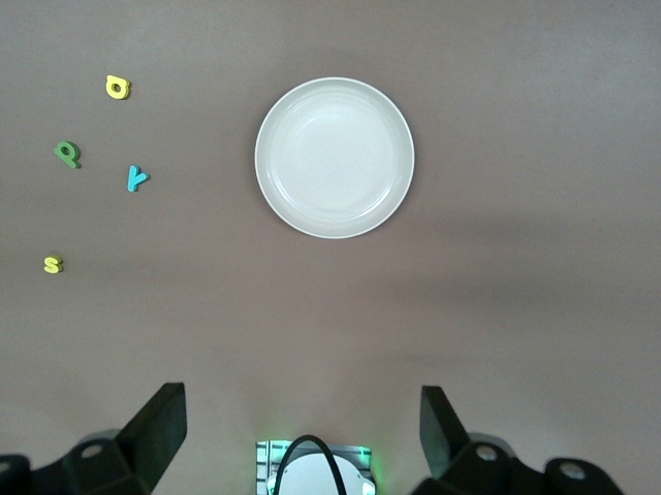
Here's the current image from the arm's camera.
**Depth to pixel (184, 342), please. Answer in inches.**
24.2 in

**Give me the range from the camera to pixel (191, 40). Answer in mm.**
476 mm

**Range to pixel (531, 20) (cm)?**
46.4 cm

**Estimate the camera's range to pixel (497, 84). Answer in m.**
0.487 m

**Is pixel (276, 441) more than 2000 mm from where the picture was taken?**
nope

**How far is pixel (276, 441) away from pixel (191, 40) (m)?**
0.616 m

